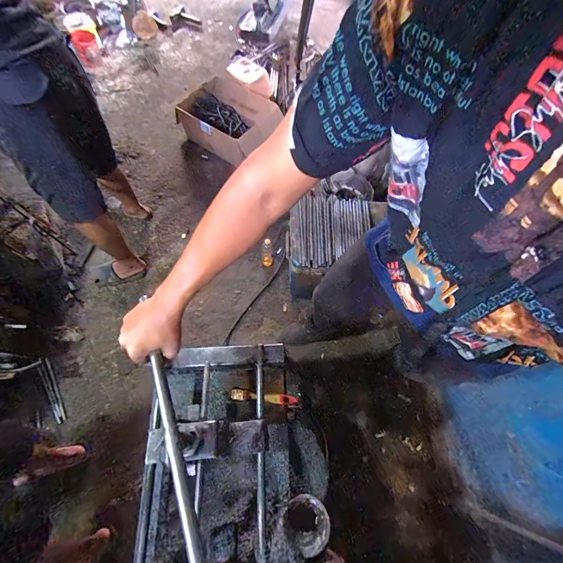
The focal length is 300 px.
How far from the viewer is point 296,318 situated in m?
1.421

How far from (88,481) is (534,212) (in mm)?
1594

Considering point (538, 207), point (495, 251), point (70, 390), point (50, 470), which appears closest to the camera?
point (538, 207)

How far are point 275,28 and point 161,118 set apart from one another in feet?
3.699

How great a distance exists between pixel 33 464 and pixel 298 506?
3.686ft

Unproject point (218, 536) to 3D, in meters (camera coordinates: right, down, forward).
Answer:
(-0.133, 0.534, 0.620)

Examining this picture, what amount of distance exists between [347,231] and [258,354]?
2.365 feet

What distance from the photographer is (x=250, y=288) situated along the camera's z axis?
1420 millimetres

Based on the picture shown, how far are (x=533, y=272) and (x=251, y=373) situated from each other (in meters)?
0.569

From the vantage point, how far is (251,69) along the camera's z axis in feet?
6.452

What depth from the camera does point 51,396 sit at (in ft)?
4.037

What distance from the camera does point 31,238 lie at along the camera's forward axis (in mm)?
1340

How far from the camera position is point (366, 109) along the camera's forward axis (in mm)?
257

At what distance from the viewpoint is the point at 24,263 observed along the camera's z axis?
1.306m

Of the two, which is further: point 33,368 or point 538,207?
point 33,368

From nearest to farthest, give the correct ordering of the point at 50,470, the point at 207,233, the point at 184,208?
the point at 207,233 → the point at 50,470 → the point at 184,208

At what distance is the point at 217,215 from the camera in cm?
38.4

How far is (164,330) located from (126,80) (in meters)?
2.644

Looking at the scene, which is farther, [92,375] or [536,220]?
[92,375]

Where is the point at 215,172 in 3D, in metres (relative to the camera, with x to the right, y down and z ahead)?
(-0.407, -0.672, 1.829)

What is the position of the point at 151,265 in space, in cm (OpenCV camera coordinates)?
(-66.1, -8.3, 150.3)

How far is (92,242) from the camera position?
5.009ft

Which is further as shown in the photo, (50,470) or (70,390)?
(70,390)
